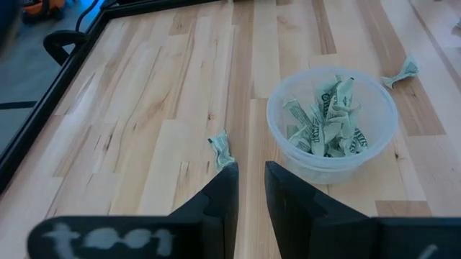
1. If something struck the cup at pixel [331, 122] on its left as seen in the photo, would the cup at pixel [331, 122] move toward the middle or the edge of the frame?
The edge.
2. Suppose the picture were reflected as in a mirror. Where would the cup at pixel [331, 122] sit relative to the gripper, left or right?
Left.
